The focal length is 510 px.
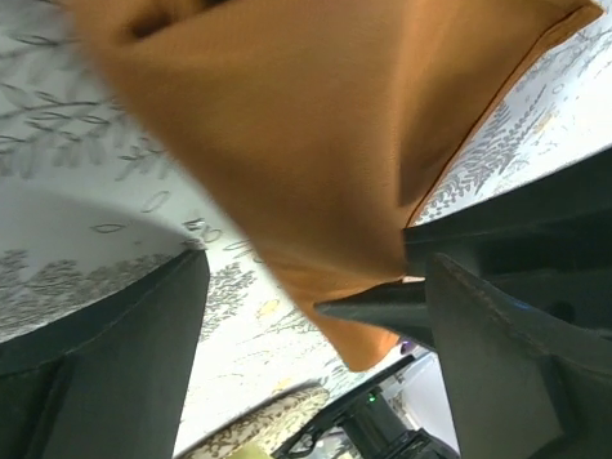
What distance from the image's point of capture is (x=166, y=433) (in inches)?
4.51

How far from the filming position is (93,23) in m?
0.08

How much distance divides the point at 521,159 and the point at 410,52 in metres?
0.18

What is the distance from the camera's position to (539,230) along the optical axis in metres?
0.16

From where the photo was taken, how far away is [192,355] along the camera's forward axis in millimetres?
137

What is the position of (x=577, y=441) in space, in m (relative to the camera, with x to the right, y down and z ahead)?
(0.033, 0.026, 0.062)

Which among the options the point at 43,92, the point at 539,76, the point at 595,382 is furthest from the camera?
the point at 539,76

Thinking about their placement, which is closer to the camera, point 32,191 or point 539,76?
point 32,191

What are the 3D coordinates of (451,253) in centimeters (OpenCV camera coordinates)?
(5.1, 0.8, 17.5)

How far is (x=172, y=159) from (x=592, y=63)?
0.23 metres

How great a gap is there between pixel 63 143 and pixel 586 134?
1.193ft

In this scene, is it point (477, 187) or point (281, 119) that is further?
point (477, 187)

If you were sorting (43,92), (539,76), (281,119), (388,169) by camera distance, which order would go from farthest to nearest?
(539,76)
(388,169)
(281,119)
(43,92)

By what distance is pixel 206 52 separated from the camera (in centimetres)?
8.6

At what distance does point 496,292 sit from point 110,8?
0.09m

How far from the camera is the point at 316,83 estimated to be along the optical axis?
0.341 feet

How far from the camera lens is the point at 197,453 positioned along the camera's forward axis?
310 millimetres

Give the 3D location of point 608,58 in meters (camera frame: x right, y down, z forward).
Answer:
(0.161, -0.091, 0.258)

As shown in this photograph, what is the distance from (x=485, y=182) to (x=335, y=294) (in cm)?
14.4

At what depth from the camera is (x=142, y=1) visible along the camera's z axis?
7.9 cm

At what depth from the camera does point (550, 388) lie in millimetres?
68

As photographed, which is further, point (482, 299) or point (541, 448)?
point (482, 299)

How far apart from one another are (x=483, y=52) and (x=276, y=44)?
98mm
